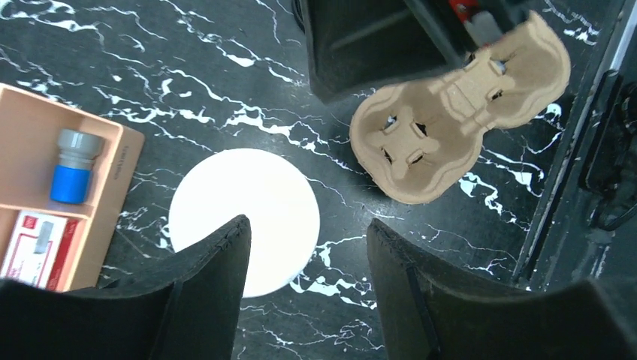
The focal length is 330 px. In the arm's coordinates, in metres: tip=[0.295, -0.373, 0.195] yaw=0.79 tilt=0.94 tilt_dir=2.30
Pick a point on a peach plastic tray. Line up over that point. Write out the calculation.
Peach plastic tray: pixel (34, 118)
Spot straight below the gripper: (302, 217)
Gap right in the picture ≈ -0.208 m
Gap up in the picture ≈ 0.075 m
Picture right, in the arm's axes = (cos(yaw), sin(yaw)) = (cos(0.79), sin(0.79)) = (0.704, 0.710)
Picture up, in the arm's axes = (-sin(yaw), cos(yaw)) = (-0.710, 0.704)
Move = gap right * picture right + gap up * picture up = -0.208 * (0.704, 0.710) + 0.075 * (-0.710, 0.704) = (-0.200, -0.095) m
Target = tip + move = (0.295, -0.373) + (-0.200, -0.095) = (0.095, -0.468) m
Length of the move = sqrt((-0.200)^2 + (-0.095)^2) = 0.221 m
Lined up already (within 0.02 m)? 0.221 >= 0.02, so no
